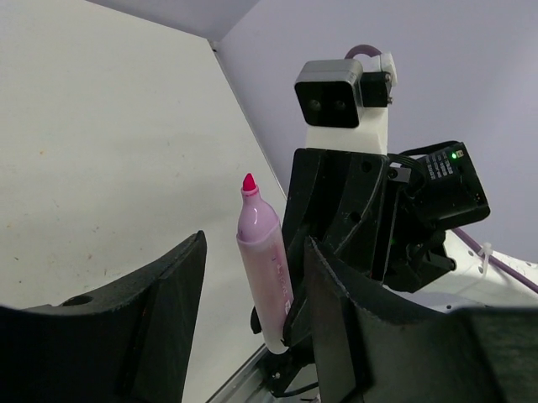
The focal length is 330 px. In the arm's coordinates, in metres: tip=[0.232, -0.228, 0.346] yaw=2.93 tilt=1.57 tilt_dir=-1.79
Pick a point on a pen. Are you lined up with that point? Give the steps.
Pen: pixel (262, 269)
Spot straight below the gripper: (254, 242)
Offset right in the image ≈ 0.005 m
Offset up in the image ≈ -0.011 m
Image right, in the arm's axes = (cos(yaw), sin(yaw)) = (cos(2.93), sin(2.93)) = (-0.978, 0.210)
Image up, in the arm's axes = (-sin(yaw), cos(yaw)) = (-0.210, -0.978)
Move = offset right * image right + offset up * image up = 0.005 * (-0.978, 0.210) + (-0.011) * (-0.210, -0.978) = (-0.003, 0.012) m
Target = tip + move = (0.232, -0.228) + (-0.003, 0.012) = (0.229, -0.216) m
Length of the move = sqrt((-0.003)^2 + 0.012^2) = 0.012 m
Lined up (within 0.02 m)? 0.012 < 0.02, so yes
